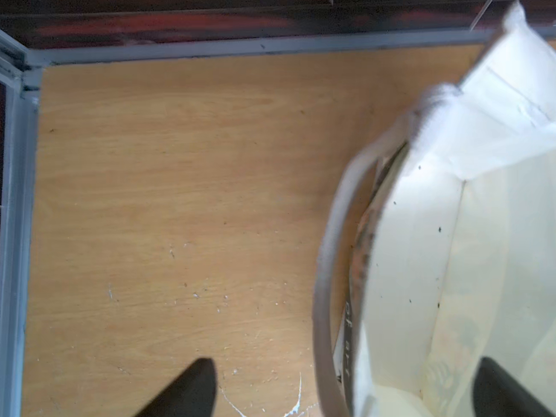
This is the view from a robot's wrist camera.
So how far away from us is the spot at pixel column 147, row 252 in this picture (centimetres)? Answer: 40.6
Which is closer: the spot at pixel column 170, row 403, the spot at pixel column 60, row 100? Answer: spot at pixel column 170, row 403
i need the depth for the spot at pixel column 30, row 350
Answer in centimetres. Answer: 40.9
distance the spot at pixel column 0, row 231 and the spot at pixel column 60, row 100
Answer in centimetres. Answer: 18.8
